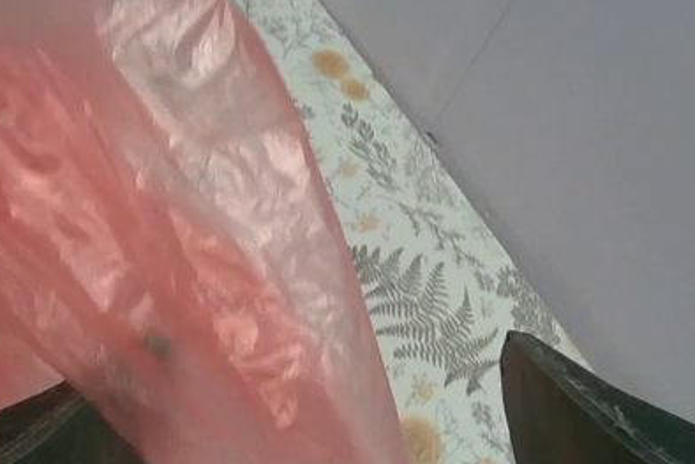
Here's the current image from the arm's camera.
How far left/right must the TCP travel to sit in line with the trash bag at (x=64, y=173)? The lateral shift required before the jaws line up with the trash bag at (x=64, y=173) is 4.2 centimeters left.
